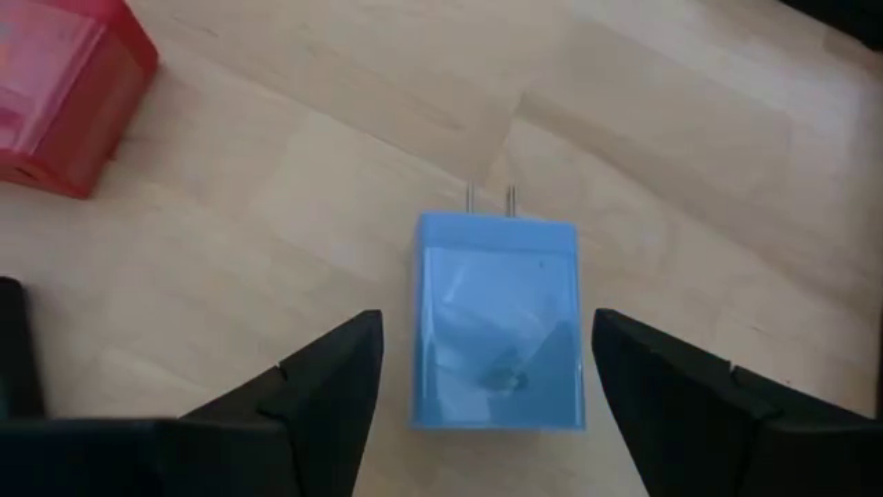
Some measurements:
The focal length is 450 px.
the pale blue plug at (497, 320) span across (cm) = 4.4
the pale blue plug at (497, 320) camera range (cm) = 11.6
